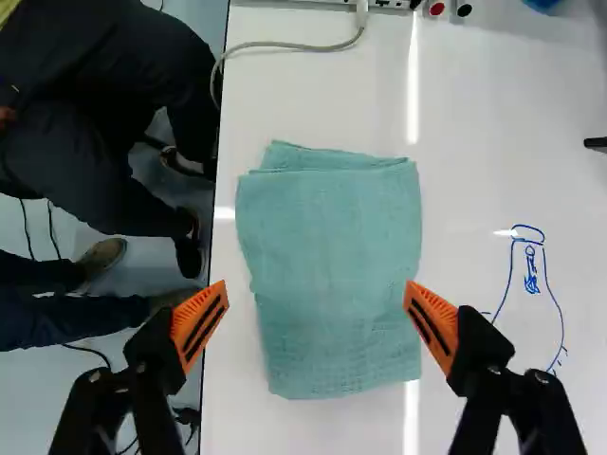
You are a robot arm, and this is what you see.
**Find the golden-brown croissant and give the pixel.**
not in the image

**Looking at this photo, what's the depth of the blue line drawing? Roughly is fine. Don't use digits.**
twenty-five centimetres

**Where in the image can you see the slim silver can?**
can't see any slim silver can

